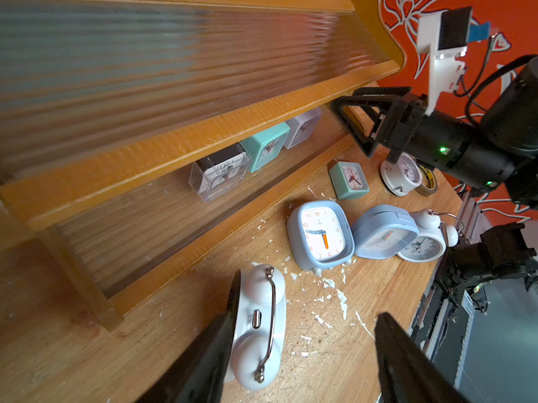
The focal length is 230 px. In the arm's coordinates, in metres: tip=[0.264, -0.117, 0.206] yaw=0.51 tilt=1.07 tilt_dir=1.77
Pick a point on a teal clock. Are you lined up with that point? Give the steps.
Teal clock: at (347, 174)
Spot straight below the gripper: (212, 329)
Error right in the image ~ 0.189 m
Error up in the image ~ 0.235 m
Image right, in the arm's axes = (cos(yaw), sin(yaw)) = (cos(0.51), sin(0.51)) = (0.873, 0.488)
Image up, in the arm's axes = (-sin(yaw), cos(yaw)) = (-0.488, 0.873)
Move = error right * image right + error up * image up = 0.189 * (0.873, 0.488) + 0.235 * (-0.488, 0.873) = (0.050, 0.297) m
Goal = tip + move = (0.264, -0.117) + (0.050, 0.297) = (0.314, 0.180) m
Distance to move = sqrt(0.050**2 + 0.297**2) = 0.301 m
Lined up (within 0.02 m)? 0.301 >= 0.02, so no
